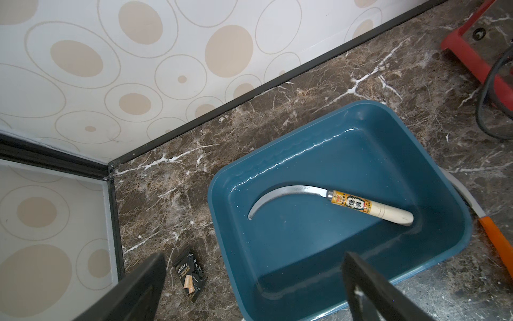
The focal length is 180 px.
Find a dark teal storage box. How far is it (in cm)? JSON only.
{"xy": [346, 155], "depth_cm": 35.7}
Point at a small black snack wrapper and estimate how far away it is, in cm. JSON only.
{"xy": [190, 275], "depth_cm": 33.6}
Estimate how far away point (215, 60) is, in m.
0.372
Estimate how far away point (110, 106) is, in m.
0.362
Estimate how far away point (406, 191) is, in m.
0.319
